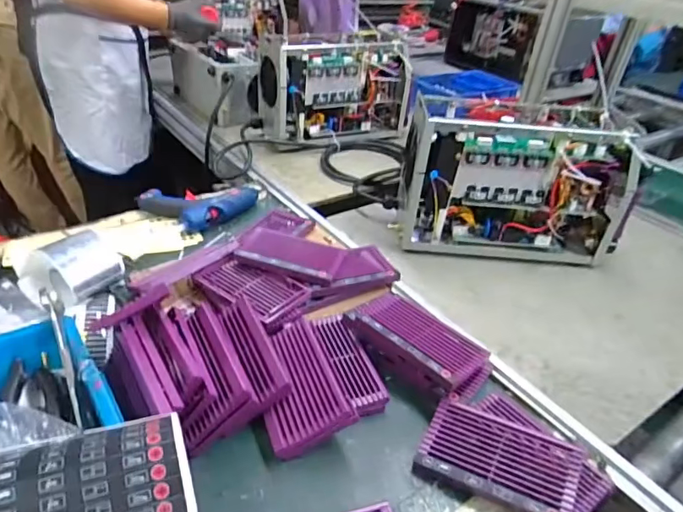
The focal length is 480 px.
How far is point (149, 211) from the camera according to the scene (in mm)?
873

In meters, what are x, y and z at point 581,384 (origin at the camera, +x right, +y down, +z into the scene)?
(0.320, 0.173, 0.646)

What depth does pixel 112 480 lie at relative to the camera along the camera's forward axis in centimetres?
33.8

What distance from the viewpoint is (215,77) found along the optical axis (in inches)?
49.64

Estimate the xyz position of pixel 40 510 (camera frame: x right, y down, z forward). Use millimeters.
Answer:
(-212, 180, 319)

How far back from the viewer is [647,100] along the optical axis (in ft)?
6.698

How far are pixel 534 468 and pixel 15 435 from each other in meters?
0.490

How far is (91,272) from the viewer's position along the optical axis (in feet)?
2.148

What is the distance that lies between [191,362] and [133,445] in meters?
0.145

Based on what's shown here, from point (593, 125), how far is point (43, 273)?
0.867 metres

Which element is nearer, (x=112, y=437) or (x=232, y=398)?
(x=112, y=437)

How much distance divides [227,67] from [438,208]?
0.795 m

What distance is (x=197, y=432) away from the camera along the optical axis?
18.56 inches

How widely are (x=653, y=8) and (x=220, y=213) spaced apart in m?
1.122

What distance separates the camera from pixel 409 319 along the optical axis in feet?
2.043

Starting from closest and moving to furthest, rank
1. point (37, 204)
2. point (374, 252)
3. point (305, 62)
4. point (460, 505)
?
point (460, 505)
point (374, 252)
point (305, 62)
point (37, 204)

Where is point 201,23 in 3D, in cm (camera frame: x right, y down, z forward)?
(-35.4, -58.2, 123.8)

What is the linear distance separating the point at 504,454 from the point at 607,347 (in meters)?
0.305

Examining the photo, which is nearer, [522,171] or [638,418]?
[638,418]

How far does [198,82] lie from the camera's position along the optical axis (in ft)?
4.567

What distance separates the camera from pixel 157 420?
395mm

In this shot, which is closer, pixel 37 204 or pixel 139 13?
pixel 139 13

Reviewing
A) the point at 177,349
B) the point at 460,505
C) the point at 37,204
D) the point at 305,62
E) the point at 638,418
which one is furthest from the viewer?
the point at 37,204
